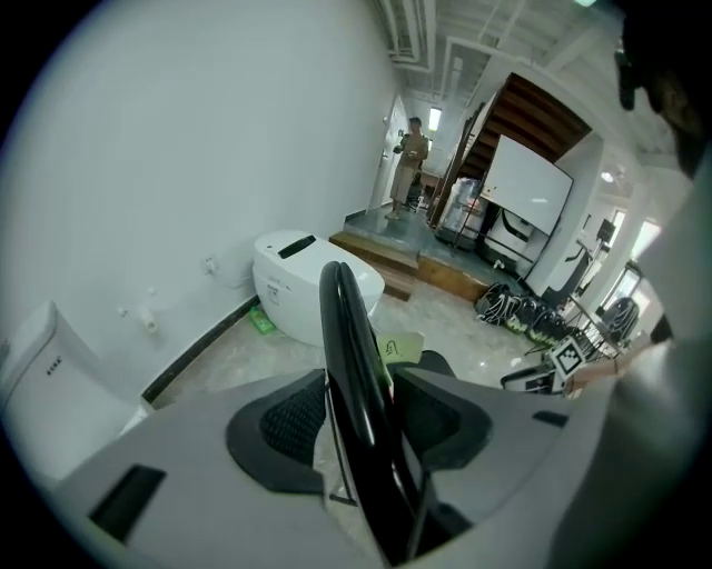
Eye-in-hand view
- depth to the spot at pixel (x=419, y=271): 1.92 m.
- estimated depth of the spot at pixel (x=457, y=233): 2.38 m.
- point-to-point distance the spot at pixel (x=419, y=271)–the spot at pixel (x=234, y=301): 1.84 m.
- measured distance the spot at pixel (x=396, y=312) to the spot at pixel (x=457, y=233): 1.92 m.
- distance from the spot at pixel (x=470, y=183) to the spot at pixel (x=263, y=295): 3.09 m.
